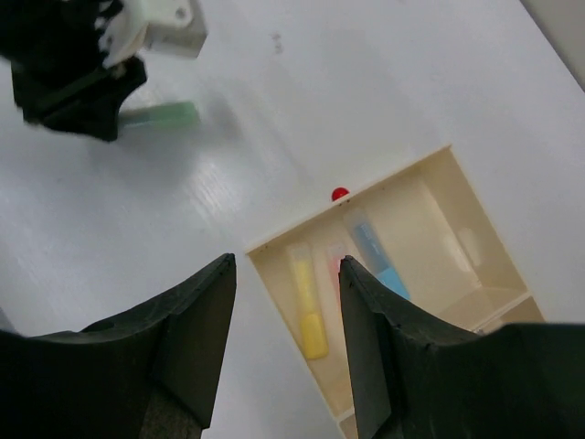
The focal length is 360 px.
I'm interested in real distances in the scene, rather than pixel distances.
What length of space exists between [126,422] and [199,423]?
42 mm

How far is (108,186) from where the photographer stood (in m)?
0.36

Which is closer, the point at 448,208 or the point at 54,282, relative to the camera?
the point at 54,282

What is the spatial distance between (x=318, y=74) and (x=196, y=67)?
0.14 meters

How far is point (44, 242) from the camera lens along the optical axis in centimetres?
34.9

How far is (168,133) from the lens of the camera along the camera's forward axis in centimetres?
37.7

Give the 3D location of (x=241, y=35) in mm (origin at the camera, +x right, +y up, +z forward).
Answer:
(-66, 205, 402)

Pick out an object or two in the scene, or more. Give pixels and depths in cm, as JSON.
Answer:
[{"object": "wooden tray", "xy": [430, 229], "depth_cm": 40.7}, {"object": "yellow stick", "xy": [309, 311], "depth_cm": 36.5}]

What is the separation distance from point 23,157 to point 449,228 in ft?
1.50

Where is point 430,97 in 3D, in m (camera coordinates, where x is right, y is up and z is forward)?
(0.157, 0.143, 0.429)

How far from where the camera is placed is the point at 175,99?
38.3 centimetres

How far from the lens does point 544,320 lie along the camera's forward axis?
350 millimetres

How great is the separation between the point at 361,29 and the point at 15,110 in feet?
1.26

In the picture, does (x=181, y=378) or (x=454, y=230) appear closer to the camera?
(x=181, y=378)

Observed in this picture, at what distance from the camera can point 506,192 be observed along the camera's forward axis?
0.43 metres

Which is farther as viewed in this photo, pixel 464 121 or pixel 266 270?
pixel 464 121

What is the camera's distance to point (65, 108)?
0.893 feet

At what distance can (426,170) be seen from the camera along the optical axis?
15.65 inches
